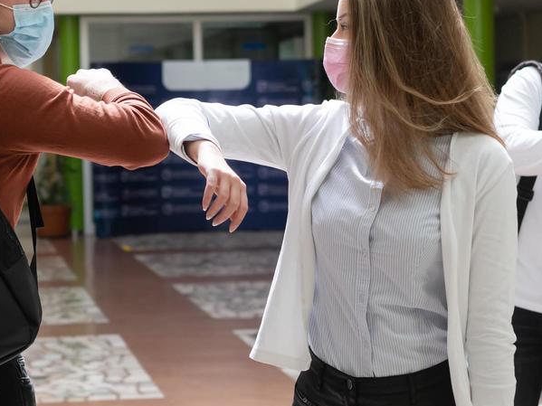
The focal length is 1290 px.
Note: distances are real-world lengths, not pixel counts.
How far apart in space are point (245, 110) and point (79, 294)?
902 centimetres

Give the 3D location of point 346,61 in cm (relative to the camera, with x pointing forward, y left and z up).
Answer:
(235, -14, 26)

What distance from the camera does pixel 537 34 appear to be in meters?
20.3

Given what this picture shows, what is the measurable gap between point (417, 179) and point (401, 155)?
5 centimetres

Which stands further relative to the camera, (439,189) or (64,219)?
(64,219)

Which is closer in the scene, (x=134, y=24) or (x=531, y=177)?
(x=531, y=177)

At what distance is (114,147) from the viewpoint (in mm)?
2088

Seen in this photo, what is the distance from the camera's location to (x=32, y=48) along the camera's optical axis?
229 centimetres

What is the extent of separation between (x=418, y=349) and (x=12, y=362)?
70 cm

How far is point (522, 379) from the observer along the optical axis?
11.2 feet

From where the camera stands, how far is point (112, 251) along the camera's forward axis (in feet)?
50.0

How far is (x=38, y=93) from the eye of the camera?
206 cm

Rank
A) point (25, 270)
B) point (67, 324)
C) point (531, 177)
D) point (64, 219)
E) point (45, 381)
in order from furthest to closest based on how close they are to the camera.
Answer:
point (64, 219) → point (67, 324) → point (45, 381) → point (531, 177) → point (25, 270)

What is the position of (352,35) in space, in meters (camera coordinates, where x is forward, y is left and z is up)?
(2.28, -0.14, 0.29)

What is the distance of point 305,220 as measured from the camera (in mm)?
2350

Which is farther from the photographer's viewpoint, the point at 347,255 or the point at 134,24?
the point at 134,24

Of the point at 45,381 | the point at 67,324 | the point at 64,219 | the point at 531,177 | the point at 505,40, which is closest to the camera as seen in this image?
the point at 531,177

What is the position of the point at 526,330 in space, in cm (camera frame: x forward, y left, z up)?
(341, -66, -33)

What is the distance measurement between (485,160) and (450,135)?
0.08m

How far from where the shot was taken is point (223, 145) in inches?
97.2

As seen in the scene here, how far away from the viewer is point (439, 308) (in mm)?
2259

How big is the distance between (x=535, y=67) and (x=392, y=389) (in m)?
1.53

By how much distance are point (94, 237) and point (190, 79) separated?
8.19ft
